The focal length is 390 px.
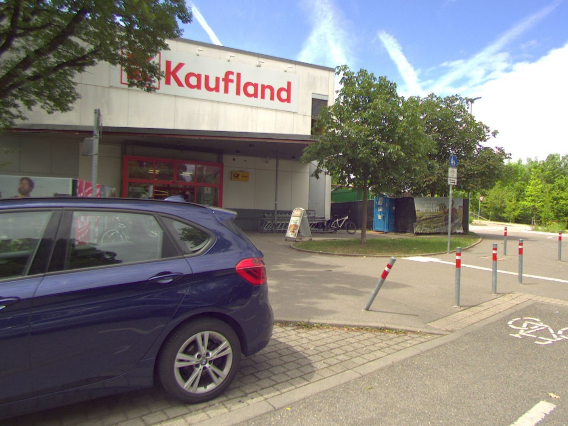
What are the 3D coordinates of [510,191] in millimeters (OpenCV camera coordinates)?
(27167, -2519, 45836)

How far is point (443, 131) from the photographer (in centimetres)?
2130

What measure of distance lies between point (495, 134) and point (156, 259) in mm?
23596

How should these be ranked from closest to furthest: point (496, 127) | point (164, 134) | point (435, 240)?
point (435, 240) → point (164, 134) → point (496, 127)

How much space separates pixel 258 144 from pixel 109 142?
8045 millimetres

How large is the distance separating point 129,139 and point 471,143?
17.3 meters

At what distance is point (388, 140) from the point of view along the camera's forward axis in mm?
13469

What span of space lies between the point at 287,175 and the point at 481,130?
11363 mm

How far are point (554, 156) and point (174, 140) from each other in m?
54.7

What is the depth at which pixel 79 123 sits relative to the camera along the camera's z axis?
820 inches

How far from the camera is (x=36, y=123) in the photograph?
19.2 metres

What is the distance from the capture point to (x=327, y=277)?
328 inches

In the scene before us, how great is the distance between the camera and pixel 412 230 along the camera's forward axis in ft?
67.6

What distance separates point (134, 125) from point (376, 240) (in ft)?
46.8

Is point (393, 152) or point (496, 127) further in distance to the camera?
point (496, 127)

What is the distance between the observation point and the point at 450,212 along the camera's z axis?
69.6 feet

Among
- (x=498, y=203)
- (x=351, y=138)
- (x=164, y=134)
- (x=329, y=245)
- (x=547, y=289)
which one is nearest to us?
(x=547, y=289)

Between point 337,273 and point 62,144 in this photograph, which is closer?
point 337,273

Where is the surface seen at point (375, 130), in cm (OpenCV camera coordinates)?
(332, -285, 1407)

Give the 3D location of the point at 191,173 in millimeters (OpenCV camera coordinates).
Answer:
(-5775, -2374, 25017)

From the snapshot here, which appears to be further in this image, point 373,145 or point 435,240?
point 435,240

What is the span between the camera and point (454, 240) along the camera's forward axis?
16.1 metres

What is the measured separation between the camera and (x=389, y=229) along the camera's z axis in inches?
878
